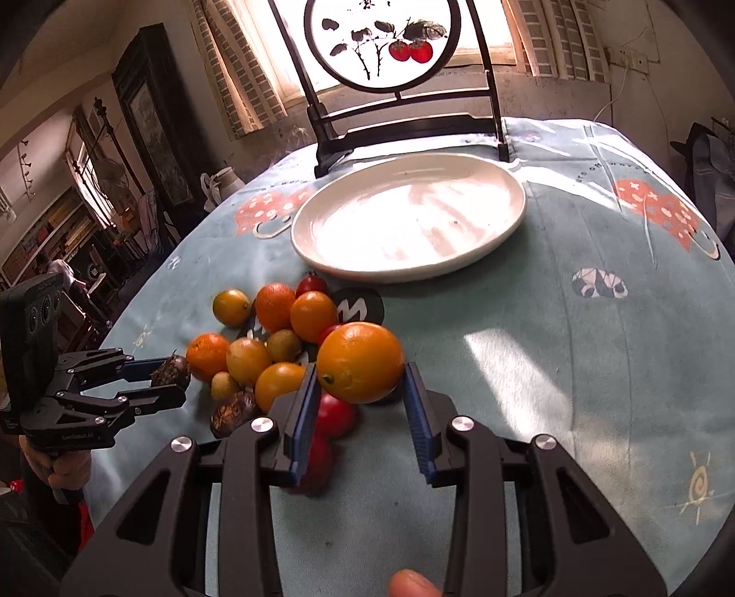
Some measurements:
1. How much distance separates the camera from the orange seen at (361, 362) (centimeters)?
10.3 centimeters
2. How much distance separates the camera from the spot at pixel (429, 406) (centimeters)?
8.7 centimeters
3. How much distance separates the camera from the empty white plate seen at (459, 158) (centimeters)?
32.8 centimeters
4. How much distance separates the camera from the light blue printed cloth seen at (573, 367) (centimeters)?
13.3 centimeters
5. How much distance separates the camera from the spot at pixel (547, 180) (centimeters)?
27.2 centimeters
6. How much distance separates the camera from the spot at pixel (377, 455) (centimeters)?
14.7 centimeters
